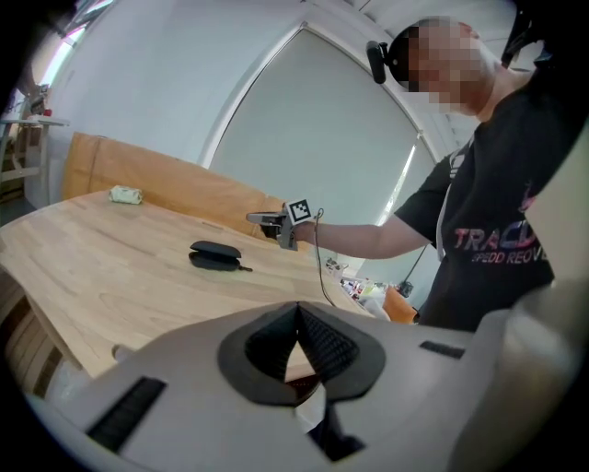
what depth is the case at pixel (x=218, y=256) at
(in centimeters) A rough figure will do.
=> approximately 40 cm
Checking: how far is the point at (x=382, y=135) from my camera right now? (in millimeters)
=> approximately 1042 mm
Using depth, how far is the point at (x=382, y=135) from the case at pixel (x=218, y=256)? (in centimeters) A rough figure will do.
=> approximately 162 cm
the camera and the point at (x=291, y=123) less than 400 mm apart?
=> no
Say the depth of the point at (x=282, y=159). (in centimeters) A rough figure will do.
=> approximately 92 cm
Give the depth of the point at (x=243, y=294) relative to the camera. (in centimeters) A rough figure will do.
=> approximately 36 cm
